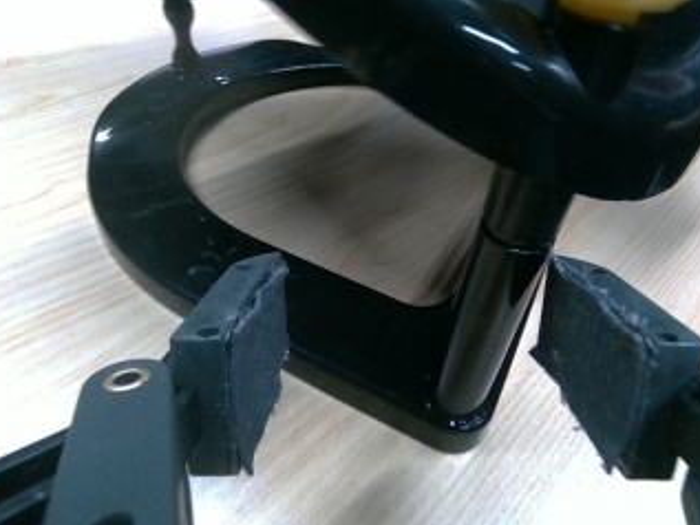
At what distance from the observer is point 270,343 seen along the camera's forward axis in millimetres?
90

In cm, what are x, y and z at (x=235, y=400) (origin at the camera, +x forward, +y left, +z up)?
(7.3, 1.7, -2.1)

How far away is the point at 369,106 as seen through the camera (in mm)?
300

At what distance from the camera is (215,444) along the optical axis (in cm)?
7.4

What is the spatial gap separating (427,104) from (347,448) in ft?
0.33

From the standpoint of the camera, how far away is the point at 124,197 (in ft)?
0.67

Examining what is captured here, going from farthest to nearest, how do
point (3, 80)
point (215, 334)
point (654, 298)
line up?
point (3, 80), point (654, 298), point (215, 334)

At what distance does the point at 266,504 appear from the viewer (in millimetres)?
127

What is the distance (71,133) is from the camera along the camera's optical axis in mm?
253

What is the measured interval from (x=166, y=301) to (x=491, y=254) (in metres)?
0.12

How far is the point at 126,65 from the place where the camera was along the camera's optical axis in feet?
1.05

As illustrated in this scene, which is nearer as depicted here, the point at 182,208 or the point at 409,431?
the point at 409,431

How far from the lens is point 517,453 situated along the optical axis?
142 mm

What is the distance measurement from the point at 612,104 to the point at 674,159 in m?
0.02

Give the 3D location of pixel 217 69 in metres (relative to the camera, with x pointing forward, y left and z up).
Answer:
(0.286, 0.078, 0.115)

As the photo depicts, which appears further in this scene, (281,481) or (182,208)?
(182,208)

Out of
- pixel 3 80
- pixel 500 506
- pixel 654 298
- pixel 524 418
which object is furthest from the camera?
pixel 3 80

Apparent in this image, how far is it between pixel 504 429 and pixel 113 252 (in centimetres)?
15.8

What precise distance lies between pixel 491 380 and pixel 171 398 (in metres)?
0.09

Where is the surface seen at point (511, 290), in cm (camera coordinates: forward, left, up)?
(9.3, -3.2, -0.5)

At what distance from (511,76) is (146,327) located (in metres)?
0.14

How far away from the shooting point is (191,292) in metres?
0.17

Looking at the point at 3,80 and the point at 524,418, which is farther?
the point at 3,80
